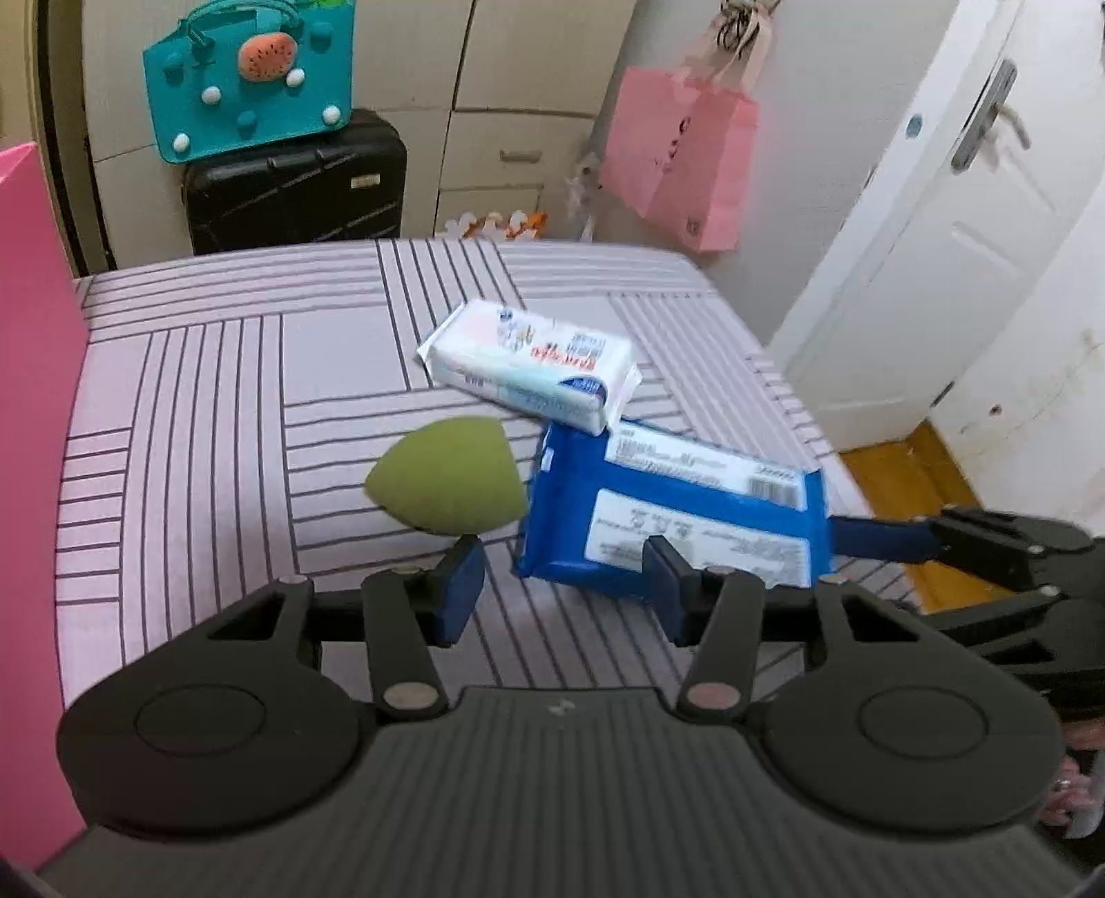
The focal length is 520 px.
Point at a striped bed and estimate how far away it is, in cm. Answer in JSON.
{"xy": [208, 387], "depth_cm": 18.6}
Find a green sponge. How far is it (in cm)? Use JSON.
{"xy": [446, 477], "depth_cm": 16.1}
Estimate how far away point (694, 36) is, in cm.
73.3
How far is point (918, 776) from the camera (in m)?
0.036
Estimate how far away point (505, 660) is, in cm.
15.6
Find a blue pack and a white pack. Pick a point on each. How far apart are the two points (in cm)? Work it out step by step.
Blue pack: pixel (664, 512), depth ~ 19.1 cm
White pack: pixel (532, 367), depth ~ 20.5 cm
Gap across the image ~ 7.5 cm
Depth gap = 20.5 - 19.1 = 1.4 cm
Straight-line distance = sqrt(gap across the image**2 + depth gap**2) = sqrt(7.5**2 + 1.4**2) = 7.6 cm
